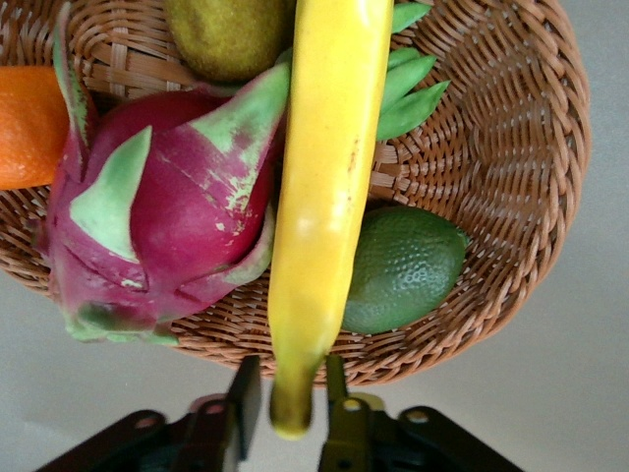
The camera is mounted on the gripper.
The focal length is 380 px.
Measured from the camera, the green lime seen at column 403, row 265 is 18.8 centimetres away.
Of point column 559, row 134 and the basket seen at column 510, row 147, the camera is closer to point column 559, row 134.
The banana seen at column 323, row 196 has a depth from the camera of 15.8 centimetres.
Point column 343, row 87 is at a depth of 14.6 centimetres.
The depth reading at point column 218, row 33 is 15.8 centimetres.
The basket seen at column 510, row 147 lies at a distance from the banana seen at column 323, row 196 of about 10.7 centimetres.
